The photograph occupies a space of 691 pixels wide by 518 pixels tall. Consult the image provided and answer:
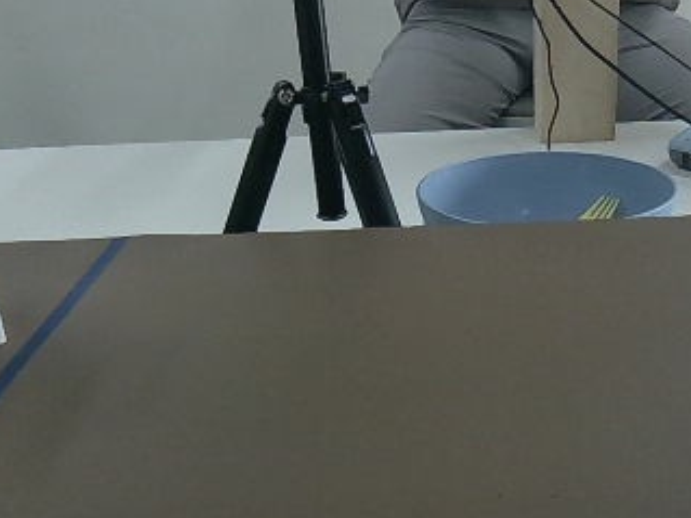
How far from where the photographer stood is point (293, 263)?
63.2cm

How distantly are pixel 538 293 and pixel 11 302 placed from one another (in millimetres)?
305

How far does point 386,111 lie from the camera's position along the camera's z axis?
1.491m

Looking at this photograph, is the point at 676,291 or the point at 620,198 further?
the point at 620,198

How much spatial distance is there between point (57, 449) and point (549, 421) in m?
0.213

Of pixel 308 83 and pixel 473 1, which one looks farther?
pixel 473 1

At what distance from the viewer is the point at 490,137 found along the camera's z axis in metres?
1.298

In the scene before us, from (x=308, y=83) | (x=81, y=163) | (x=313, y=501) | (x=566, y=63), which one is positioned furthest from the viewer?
(x=81, y=163)

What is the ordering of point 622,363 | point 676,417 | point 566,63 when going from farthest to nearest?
point 566,63 > point 622,363 > point 676,417

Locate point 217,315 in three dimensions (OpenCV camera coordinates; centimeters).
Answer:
(-7.0, 3.1, 56.5)

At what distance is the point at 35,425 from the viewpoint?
0.464m

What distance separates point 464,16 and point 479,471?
4.240ft

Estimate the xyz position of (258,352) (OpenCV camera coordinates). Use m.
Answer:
(-0.044, 0.048, 0.517)

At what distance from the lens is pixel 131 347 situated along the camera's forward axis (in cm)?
53.5

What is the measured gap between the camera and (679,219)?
25.58 inches

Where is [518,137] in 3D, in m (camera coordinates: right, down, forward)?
(0.222, -0.156, 1.290)

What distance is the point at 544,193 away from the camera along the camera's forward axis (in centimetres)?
83.9

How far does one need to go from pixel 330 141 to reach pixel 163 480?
0.369 metres

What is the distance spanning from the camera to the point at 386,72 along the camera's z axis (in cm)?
154.3

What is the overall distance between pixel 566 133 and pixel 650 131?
123 millimetres

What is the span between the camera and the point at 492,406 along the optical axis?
445 mm

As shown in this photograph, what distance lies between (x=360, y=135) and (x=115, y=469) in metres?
0.351

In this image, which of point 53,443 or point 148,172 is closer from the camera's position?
point 53,443
